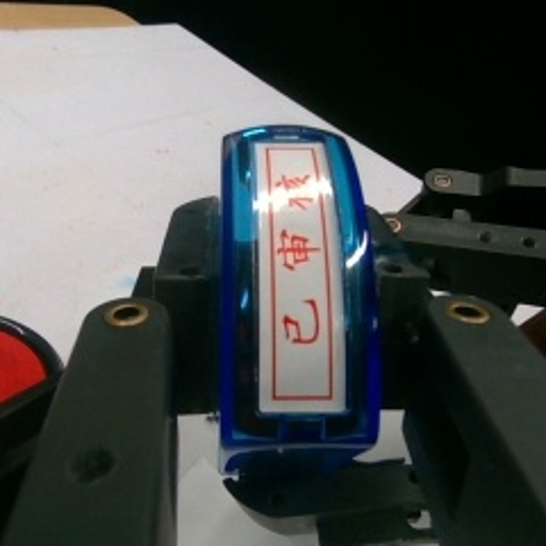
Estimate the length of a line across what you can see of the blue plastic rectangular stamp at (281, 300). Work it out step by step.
Physical size ≈ 2.5 cm
Endpoints: (221, 300), (374, 300)
Apparent size = 374 − 221 = 153 px
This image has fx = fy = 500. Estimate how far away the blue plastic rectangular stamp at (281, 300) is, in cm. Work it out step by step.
Depth = focal length × physical size ÷ apparent size = 500 × 2.5 ÷ 153 = 8.2 cm
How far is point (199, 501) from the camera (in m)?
0.173
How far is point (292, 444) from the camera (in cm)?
7.8
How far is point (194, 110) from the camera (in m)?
0.407
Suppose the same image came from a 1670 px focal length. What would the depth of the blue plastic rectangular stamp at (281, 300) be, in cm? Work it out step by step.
Depth = focal length × physical size ÷ apparent size = 1670 × 2.5 ÷ 153 = 27.3 cm
